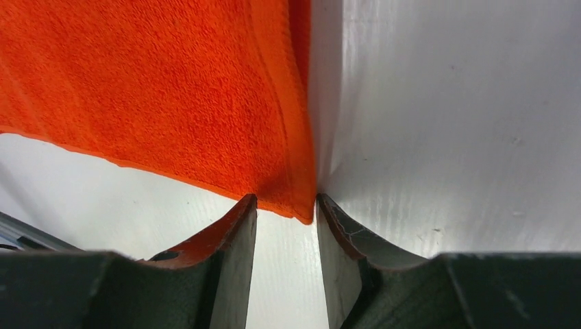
What distance separates the surface at (327,124) from the camera, in centimetres? Digits only.
12.6
In three-dimensional space, how far apart are the surface at (414,38) and the surface at (505,245), in centimetres? Digits only.
9.2
State how much farther from the camera the surface at (297,256) is than the surface at (414,38). (in centimetres) Digits only.
9.5
Which is further into the scene, the surface at (578,157) or the surface at (505,245)?
surface at (505,245)
